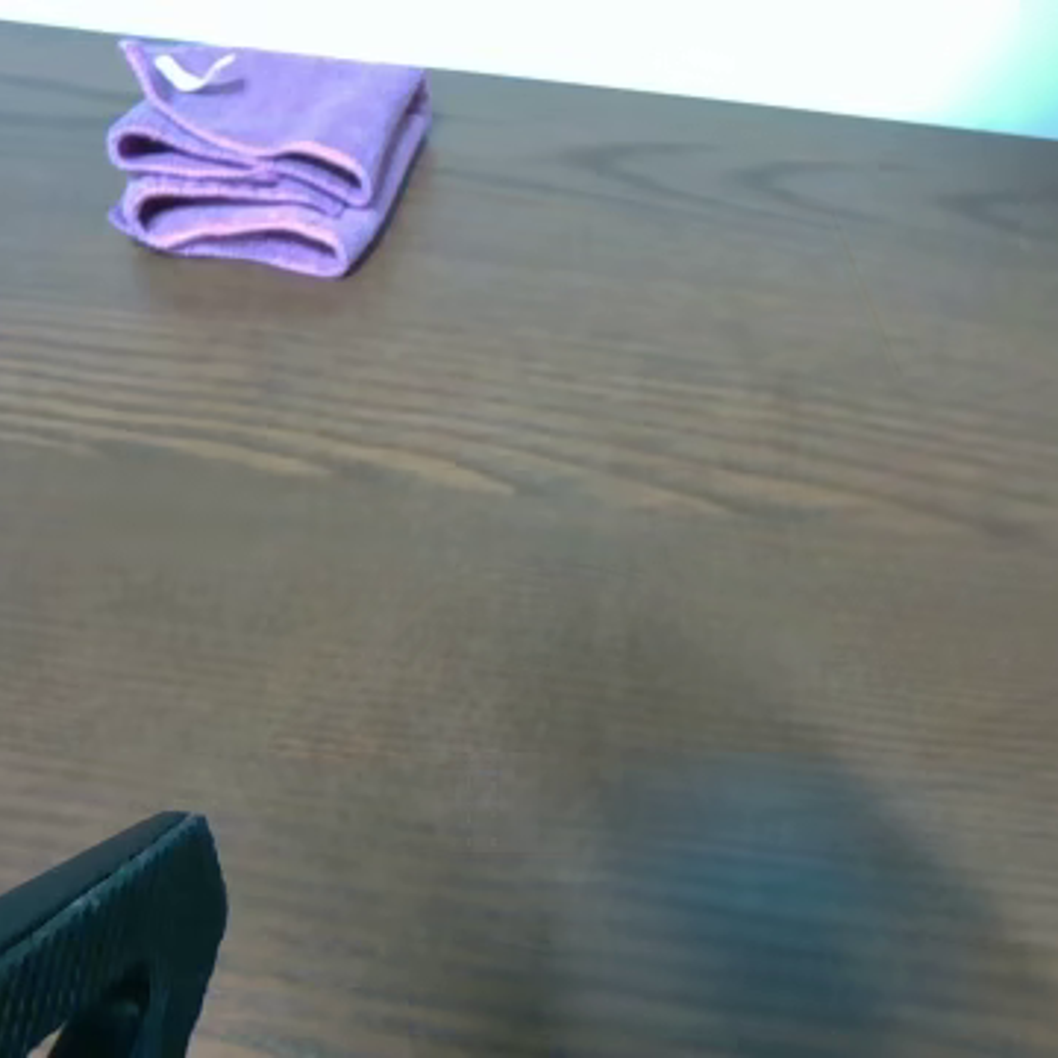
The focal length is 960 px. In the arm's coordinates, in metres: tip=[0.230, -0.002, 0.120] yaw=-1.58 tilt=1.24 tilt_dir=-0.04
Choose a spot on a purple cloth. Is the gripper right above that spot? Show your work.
Purple cloth: pixel (280, 154)
Where the gripper would land: below the image
Gap right in the image ≈ -0.141 m
Gap up in the image ≈ 0.328 m
Image right, in the arm's axes = (cos(yaw), sin(yaw)) = (cos(-1.58), sin(-1.58)) = (-0.009, -1.000)
Image up, in the arm's axes = (-sin(yaw), cos(yaw)) = (1.000, -0.009)
Move = gap right × image right + gap up × image up = -0.141 × (-0.009, -1.000) + 0.328 × (1.000, -0.009) = (0.329, 0.138) m
Target = tip + move = (0.230, -0.002) + (0.329, 0.138) = (0.559, 0.136) m
Distance to move = √(0.329² + 0.138²) = 0.357 m
Lined up (within 0.02 m)? 0.357 ≥ 0.02, so no
